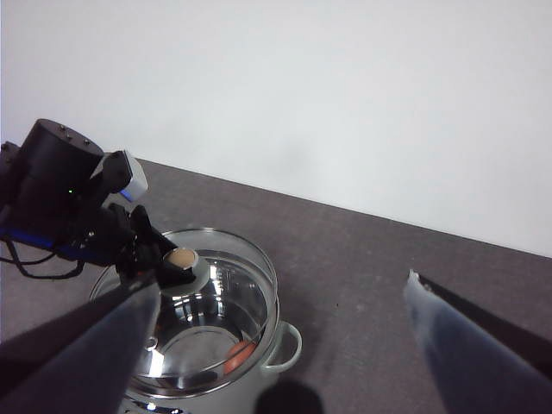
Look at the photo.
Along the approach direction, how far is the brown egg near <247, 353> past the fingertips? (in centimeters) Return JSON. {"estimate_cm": 29.5}
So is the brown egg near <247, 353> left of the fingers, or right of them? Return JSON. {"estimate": "left"}
